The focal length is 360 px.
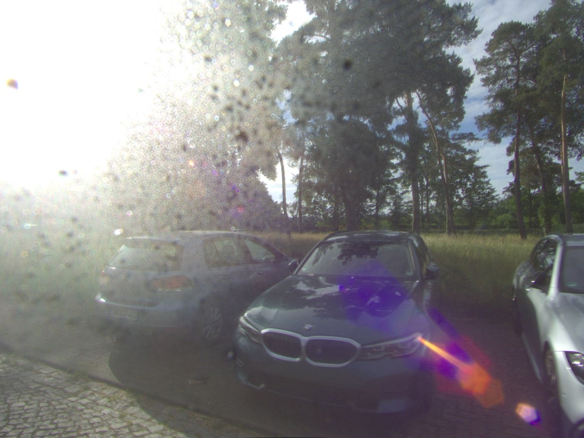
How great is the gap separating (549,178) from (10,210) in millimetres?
77904

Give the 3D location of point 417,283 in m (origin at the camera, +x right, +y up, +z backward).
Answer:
(1.36, -0.68, -3.91)

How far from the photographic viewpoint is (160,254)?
4.87 metres

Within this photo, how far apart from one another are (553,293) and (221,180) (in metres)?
22.1

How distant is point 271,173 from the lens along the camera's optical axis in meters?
23.0

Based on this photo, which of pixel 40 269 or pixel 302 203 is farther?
pixel 302 203

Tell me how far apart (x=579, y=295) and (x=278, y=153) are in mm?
6399

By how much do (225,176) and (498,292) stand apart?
19.8m

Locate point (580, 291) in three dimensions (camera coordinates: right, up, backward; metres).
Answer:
(2.58, -0.63, -3.26)

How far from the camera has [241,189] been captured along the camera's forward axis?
25710mm

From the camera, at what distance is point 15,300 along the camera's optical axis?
6.92 m

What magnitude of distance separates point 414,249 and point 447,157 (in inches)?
2075

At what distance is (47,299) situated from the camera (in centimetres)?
661

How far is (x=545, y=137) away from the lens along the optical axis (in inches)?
1500

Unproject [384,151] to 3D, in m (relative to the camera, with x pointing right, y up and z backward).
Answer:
(2.40, 1.69, -9.46)

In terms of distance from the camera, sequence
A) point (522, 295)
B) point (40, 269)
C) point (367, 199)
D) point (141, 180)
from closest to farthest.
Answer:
1. point (522, 295)
2. point (40, 269)
3. point (367, 199)
4. point (141, 180)

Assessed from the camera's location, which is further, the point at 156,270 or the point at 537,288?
the point at 156,270

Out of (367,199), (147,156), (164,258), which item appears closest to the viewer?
(164,258)

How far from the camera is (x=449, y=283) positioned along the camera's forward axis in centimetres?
628

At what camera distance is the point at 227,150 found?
78.1ft

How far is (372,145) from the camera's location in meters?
9.41

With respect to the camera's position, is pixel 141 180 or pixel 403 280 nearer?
pixel 403 280

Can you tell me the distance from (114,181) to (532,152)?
42.8 meters
